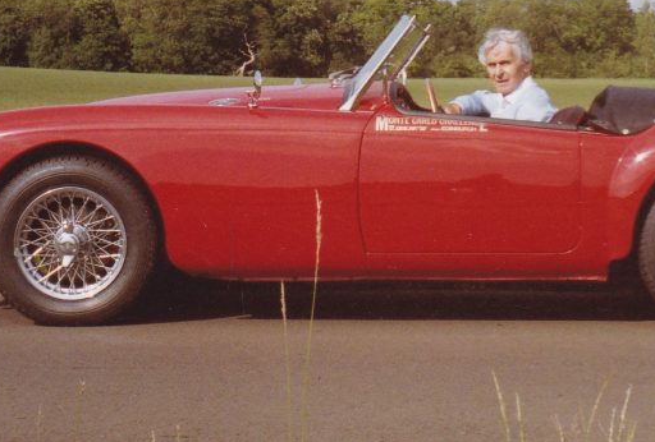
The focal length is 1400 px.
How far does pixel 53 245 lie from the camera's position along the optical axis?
6155 mm

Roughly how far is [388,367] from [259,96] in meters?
1.66

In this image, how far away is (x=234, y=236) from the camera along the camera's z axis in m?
6.07

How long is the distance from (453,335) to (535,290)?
119 centimetres

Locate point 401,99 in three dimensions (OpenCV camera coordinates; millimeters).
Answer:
(332, -553, 6321)

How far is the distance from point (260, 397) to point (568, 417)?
1.07 meters

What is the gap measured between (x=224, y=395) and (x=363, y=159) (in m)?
1.43

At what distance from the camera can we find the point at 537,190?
5.89 metres

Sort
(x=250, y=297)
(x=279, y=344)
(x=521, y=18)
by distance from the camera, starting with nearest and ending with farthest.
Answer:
(x=279, y=344) → (x=250, y=297) → (x=521, y=18)

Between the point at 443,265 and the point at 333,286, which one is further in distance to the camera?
the point at 333,286

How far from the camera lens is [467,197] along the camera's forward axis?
5.90 m

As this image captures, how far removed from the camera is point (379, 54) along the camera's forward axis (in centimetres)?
618

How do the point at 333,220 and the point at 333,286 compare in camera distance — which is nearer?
the point at 333,220

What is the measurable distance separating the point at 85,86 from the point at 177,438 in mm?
31360

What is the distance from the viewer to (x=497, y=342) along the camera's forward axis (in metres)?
5.75

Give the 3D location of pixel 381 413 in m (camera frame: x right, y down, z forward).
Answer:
(0.18, 0.63, 4.65)

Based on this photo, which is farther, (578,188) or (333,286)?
(333,286)

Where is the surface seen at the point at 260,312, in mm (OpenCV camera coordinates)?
(-310, 424, 6583)

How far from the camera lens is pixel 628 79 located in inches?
1105

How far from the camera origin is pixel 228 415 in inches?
183

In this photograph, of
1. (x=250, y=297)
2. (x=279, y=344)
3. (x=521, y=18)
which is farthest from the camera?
(x=521, y=18)

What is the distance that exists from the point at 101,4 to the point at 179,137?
29.1 m

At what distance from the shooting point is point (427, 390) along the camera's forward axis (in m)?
4.94
